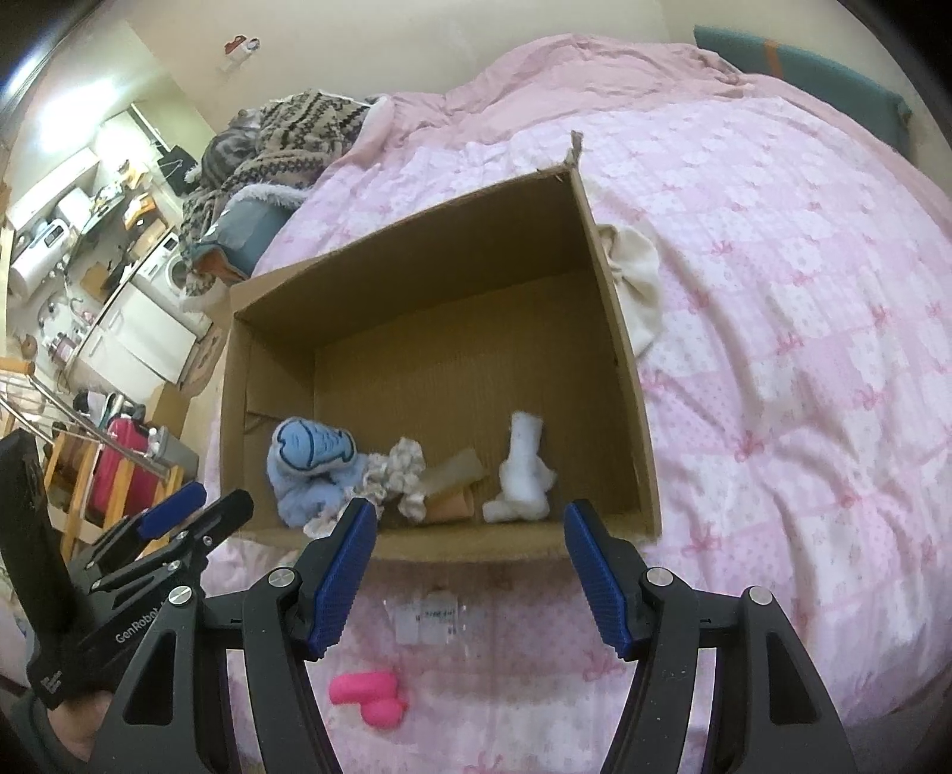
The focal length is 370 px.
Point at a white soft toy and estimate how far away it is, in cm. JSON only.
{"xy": [520, 477], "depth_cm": 21.3}
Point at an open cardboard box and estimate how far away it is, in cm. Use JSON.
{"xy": [617, 333], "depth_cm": 13.9}
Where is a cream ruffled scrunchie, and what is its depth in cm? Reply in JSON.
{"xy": [399, 471], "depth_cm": 24.4}
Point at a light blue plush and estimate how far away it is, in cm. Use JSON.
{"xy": [309, 464], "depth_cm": 24.2}
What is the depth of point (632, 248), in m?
0.263
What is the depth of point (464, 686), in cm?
18.2
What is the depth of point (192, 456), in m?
1.341
